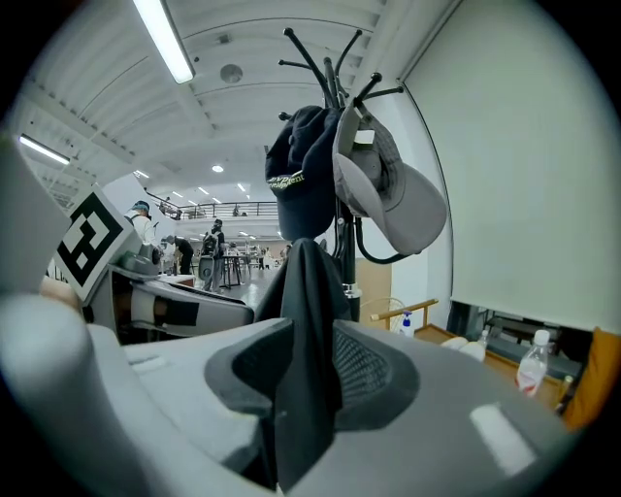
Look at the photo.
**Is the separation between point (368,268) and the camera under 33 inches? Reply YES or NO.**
NO

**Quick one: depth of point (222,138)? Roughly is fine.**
64 inches

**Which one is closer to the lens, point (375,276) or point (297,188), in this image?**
point (297,188)

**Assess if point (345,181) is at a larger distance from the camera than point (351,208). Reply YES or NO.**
NO

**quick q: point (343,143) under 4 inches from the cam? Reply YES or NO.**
NO

